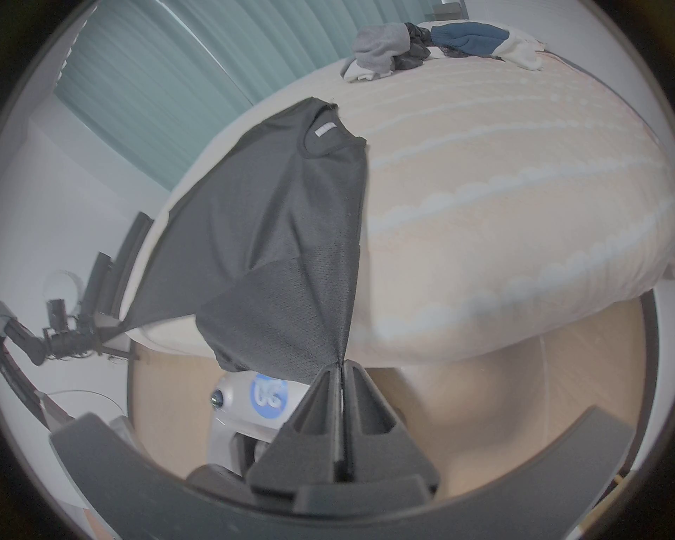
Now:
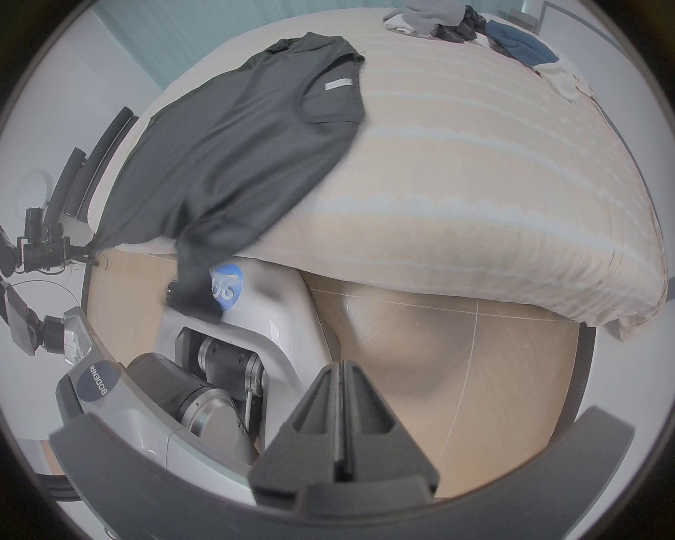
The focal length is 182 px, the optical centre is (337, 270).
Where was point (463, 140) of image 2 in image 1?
[492, 187]
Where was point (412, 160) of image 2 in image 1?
[450, 243]
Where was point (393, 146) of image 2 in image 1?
[420, 229]
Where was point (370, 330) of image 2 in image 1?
[433, 391]
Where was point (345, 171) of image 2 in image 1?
[375, 283]
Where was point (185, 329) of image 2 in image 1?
[237, 435]
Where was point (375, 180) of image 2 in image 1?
[414, 285]
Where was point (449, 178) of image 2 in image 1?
[499, 249]
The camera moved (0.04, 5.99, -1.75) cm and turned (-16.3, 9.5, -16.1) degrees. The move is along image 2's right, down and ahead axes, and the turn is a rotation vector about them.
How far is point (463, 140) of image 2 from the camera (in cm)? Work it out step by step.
Same point in image 1: (492, 187)
Lens distortion: too large to triangulate
Estimated depth ≈ 12.4 cm
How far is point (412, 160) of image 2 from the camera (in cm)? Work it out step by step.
Same point in image 1: (450, 243)
Lens distortion: too large to triangulate
Estimated depth ≈ 13.0 cm
